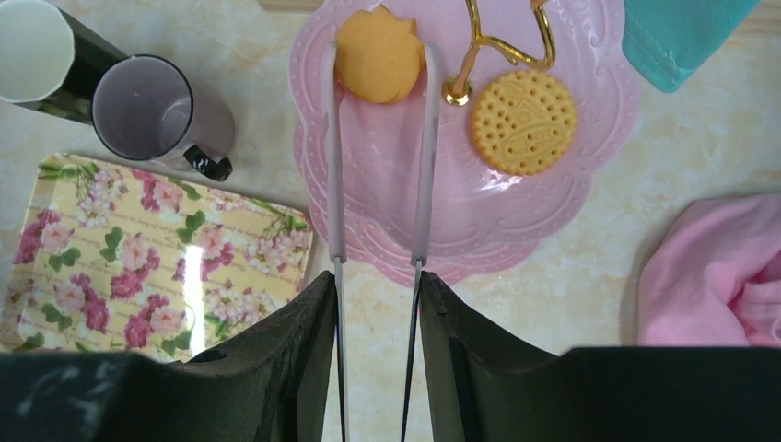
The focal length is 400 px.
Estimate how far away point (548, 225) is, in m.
0.184
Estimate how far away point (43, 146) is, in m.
0.420
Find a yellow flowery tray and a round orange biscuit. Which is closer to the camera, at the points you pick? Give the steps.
Yellow flowery tray: pixel (161, 260), depth ≈ 40.4 cm
Round orange biscuit: pixel (524, 112), depth ≈ 17.6 cm
Comparison: 17.6 < 40.4
Closer to the camera: round orange biscuit
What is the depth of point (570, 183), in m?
0.183
